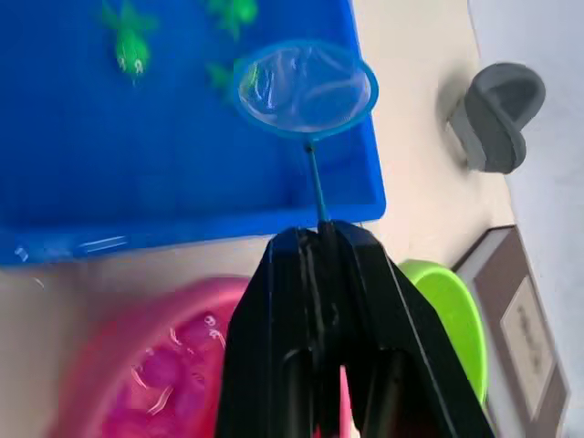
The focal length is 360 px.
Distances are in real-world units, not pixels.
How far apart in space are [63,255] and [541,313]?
57.3 centimetres

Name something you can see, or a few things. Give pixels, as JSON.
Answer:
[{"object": "net", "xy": [305, 89]}]

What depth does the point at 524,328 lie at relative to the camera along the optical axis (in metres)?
0.446

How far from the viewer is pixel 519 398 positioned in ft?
1.334

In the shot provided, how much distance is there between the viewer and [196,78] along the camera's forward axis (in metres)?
0.228

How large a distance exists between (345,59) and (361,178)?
0.249ft

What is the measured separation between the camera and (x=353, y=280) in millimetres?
67

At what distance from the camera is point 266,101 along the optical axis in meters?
0.188

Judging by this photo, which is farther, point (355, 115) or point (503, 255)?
point (503, 255)

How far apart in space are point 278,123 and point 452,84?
0.394 metres

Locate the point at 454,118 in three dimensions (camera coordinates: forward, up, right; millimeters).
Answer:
(458, 127, 210)

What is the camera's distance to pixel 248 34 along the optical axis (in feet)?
0.844

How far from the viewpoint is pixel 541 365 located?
1.496 ft

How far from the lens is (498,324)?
40.9 centimetres

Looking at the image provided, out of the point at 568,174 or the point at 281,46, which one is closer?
the point at 281,46

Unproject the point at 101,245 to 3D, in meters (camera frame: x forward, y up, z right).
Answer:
(0.149, -0.012, -0.080)

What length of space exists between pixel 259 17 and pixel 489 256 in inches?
14.59

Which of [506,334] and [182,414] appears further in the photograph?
[506,334]
